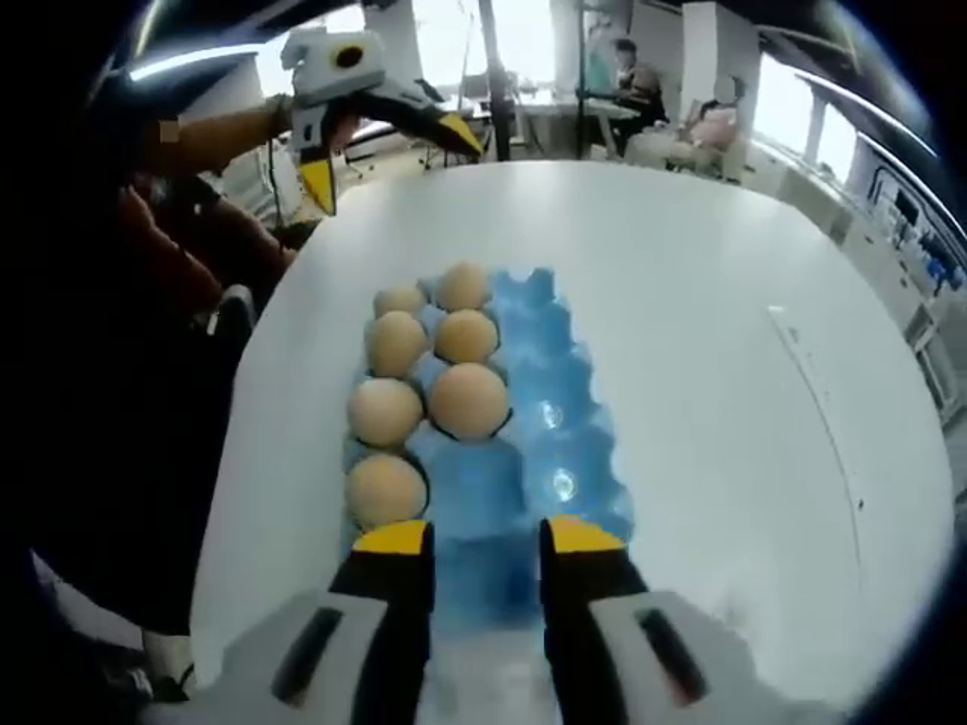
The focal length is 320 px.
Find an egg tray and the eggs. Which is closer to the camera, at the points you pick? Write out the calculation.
Egg tray: pixel (559, 408), depth: about 17.7 cm
Eggs: pixel (470, 397), depth: about 14.9 cm
Comparison: 14.9 < 17.7
Closer to the camera: eggs
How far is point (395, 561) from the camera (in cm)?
7.8
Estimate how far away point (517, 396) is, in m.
0.173
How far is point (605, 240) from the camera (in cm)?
31.8
